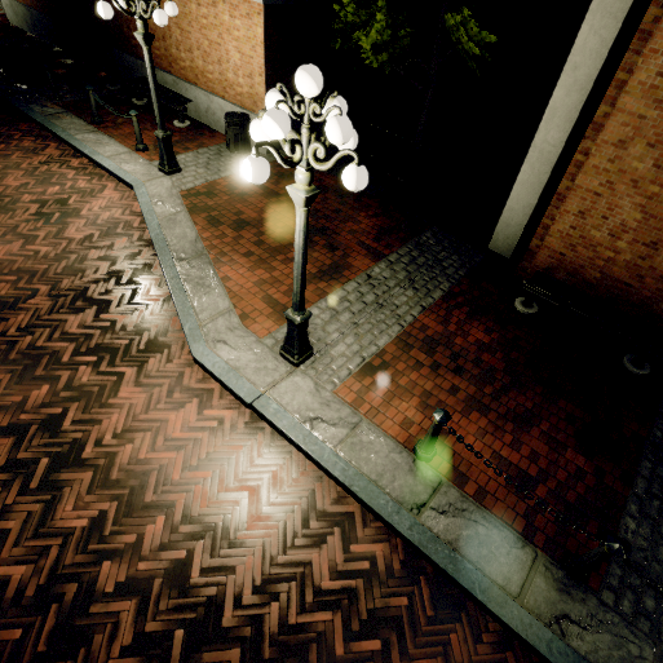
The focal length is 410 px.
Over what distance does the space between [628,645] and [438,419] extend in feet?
9.17

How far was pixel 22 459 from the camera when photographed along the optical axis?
4892 mm

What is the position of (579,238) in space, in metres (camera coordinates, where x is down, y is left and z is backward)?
(-1.60, -4.29, -6.90)

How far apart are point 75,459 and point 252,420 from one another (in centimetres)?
202

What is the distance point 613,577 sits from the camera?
4305 mm

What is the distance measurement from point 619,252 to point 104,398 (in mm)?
8082

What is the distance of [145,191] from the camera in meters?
8.97

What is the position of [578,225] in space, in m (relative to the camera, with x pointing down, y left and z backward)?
(-1.80, -4.21, -6.82)

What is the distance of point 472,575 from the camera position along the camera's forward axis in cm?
421

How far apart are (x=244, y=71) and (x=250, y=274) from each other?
19.4 feet

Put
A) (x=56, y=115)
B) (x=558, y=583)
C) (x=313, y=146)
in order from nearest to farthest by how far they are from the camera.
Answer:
(x=313, y=146) < (x=558, y=583) < (x=56, y=115)

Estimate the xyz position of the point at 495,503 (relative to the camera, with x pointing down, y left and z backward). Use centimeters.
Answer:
(205, -197, -482)

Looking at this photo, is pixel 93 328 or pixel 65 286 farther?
pixel 65 286

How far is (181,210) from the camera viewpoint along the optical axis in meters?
8.64

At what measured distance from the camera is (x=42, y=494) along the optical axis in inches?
183

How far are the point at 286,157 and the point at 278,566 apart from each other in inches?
383

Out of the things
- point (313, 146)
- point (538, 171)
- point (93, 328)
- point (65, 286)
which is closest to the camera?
point (313, 146)

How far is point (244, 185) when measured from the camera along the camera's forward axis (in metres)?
9.68

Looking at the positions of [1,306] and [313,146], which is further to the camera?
[1,306]

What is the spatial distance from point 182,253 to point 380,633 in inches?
255

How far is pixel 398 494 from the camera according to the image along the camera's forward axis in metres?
4.78

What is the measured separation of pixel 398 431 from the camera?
5403 millimetres
